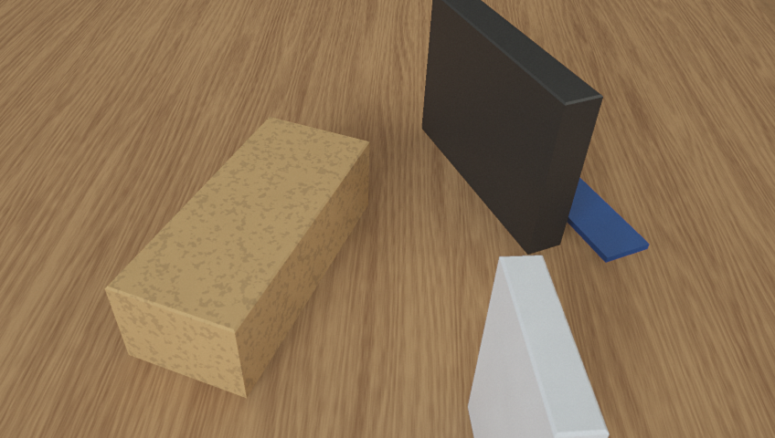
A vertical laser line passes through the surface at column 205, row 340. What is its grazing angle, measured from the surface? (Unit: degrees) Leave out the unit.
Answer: 0
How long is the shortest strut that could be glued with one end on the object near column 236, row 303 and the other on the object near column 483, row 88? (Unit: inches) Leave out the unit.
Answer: 2.2
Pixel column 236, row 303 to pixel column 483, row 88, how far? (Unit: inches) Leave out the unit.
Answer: 6.1
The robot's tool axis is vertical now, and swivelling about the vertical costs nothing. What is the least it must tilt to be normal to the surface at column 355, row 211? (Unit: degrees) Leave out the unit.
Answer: 90
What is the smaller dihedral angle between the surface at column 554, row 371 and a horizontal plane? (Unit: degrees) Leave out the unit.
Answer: 0
